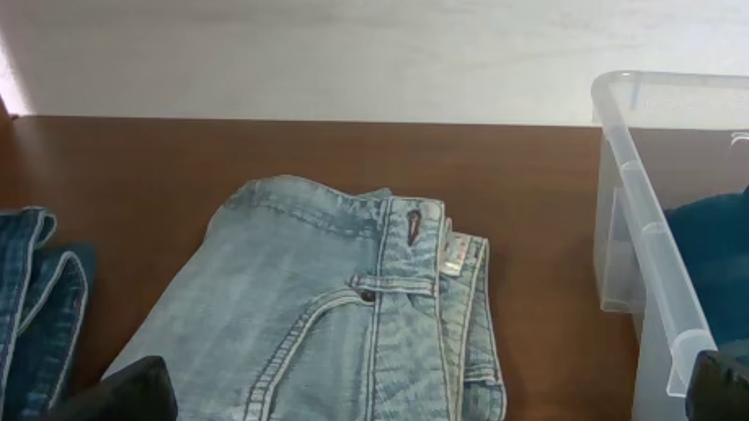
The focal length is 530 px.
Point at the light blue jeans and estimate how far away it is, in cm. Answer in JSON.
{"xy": [312, 327], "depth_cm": 29.7}
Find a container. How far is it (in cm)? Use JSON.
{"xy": [744, 121], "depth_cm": 35.3}
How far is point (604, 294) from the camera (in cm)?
35.7
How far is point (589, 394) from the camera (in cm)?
29.8
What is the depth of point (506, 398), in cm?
29.7
